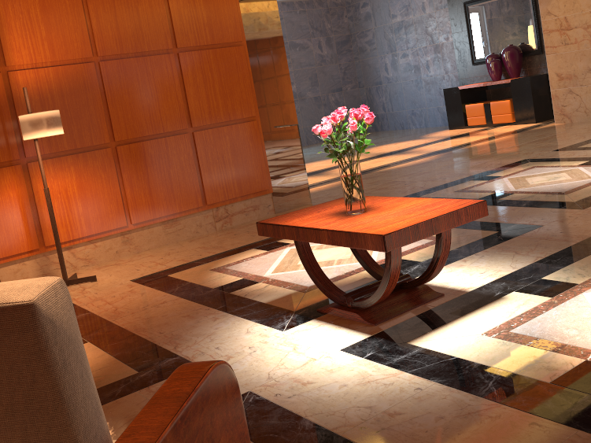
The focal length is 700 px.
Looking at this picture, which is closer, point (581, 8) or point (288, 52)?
point (581, 8)

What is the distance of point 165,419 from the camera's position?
158 cm

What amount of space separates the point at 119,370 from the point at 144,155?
11.2 ft

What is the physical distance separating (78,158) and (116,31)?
49.1 inches

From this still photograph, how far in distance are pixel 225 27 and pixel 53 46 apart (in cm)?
176

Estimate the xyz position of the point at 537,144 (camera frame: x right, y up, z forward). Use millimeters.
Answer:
(3399, 1075, 9560)

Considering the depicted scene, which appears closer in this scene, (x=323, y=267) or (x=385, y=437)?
(x=385, y=437)

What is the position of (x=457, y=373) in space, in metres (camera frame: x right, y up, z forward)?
(0.67, -0.62, 2.90)

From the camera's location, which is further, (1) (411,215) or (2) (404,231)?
(1) (411,215)

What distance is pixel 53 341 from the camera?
1374 millimetres

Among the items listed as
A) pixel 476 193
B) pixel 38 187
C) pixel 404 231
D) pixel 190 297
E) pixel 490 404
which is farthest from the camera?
pixel 476 193

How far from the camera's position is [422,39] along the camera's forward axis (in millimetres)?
15346

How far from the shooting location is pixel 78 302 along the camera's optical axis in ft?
17.5

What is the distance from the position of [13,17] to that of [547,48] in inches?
346

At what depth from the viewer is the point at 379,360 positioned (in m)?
3.19

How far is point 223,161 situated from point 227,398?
5.50 metres

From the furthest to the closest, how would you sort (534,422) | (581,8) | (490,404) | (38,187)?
(581,8)
(38,187)
(490,404)
(534,422)

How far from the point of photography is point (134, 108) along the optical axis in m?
6.68

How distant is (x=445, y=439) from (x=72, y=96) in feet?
16.6

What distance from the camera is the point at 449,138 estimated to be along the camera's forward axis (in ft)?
40.9

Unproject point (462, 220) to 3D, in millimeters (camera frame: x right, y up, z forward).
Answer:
(843, 3, 3496)

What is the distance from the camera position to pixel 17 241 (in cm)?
620

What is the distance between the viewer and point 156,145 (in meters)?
6.83
